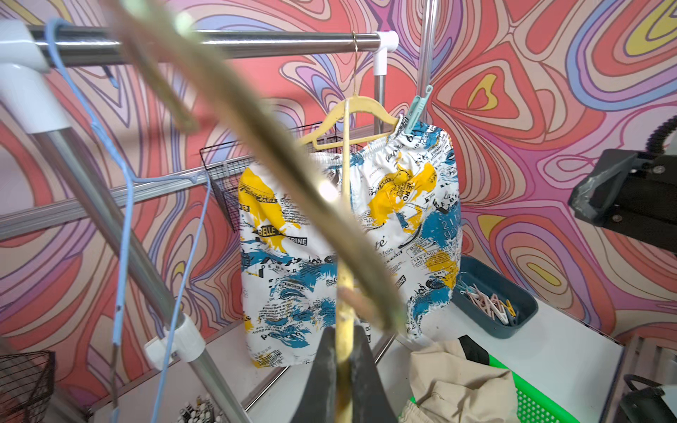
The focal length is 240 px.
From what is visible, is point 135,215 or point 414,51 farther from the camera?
point 414,51

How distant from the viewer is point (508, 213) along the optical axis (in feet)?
2.541

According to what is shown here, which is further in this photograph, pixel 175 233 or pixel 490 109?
pixel 490 109

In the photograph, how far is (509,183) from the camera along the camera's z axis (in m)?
0.742

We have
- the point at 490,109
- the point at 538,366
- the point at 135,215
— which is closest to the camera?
the point at 135,215

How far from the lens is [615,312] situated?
635 millimetres

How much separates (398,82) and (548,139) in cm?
46.8

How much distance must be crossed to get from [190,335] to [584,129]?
875 millimetres

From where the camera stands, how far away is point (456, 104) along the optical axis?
0.804 m

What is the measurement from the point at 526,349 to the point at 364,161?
63.3 cm

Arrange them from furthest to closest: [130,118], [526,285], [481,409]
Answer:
[526,285]
[130,118]
[481,409]

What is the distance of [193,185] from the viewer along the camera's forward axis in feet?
1.859

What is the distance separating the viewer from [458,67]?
763 millimetres

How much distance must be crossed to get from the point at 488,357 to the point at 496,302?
0.255 meters

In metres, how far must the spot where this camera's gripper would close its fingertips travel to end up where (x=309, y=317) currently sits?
0.447

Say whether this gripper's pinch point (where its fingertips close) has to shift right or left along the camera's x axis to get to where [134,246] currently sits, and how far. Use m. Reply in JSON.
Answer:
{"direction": "left", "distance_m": 0.184}

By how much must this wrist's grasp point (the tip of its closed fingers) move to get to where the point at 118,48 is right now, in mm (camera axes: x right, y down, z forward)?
(-157, -156, 72)

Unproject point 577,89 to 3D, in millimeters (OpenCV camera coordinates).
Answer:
(561, -264, 559)

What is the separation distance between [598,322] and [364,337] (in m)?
0.971

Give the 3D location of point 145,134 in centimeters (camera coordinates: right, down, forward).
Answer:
(-39.9, -14.2, 48.3)

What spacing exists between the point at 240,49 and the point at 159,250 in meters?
0.539

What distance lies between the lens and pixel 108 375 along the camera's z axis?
23.01 inches

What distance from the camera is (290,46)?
262 mm

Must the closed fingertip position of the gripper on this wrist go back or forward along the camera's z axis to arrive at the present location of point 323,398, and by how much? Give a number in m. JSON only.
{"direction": "back", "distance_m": 0.034}

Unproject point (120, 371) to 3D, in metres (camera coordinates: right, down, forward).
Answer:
(-0.559, 0.389, 0.601)

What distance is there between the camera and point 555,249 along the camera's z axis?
698mm
